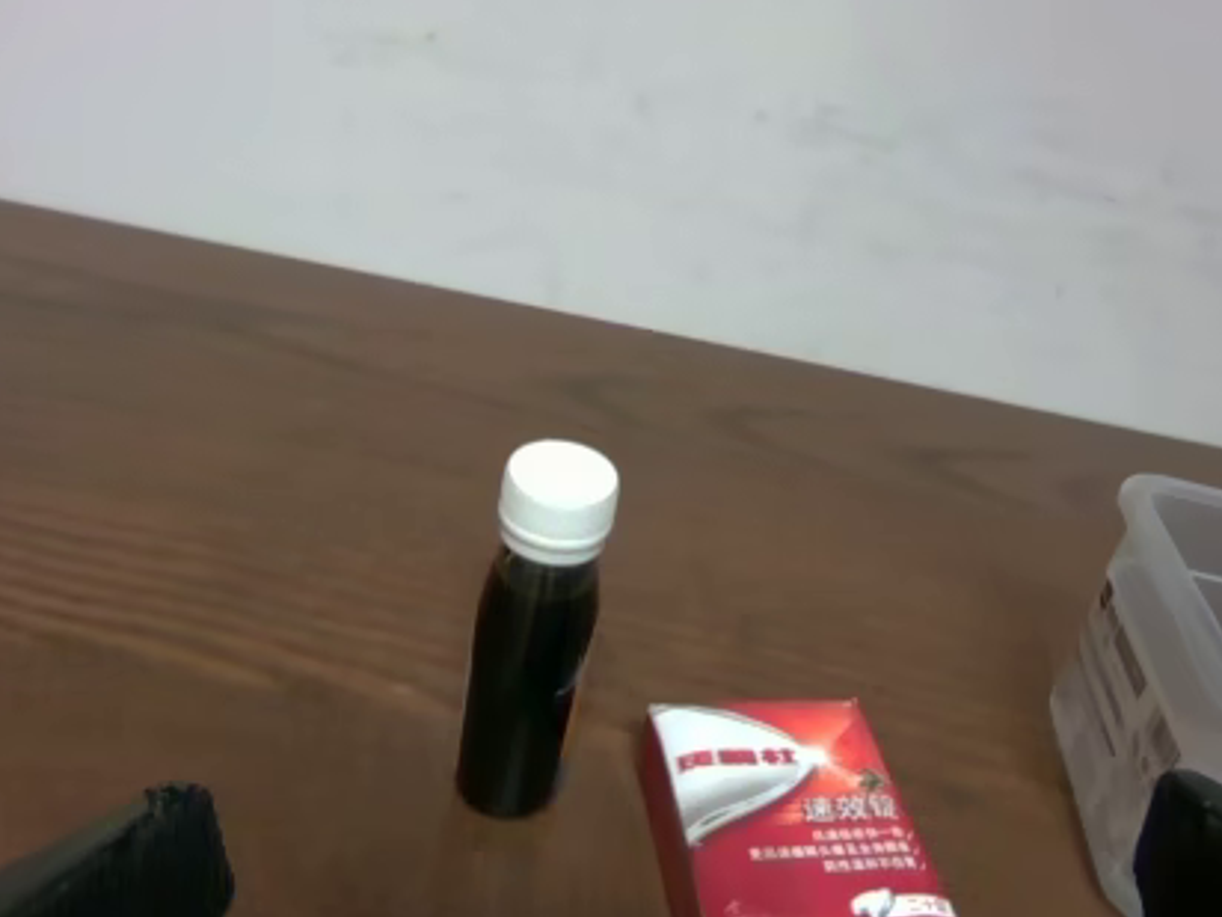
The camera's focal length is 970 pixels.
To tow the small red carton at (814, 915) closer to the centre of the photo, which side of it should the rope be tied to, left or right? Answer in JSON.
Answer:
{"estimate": "left"}
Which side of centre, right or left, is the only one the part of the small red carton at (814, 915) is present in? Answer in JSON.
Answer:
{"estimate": "right"}
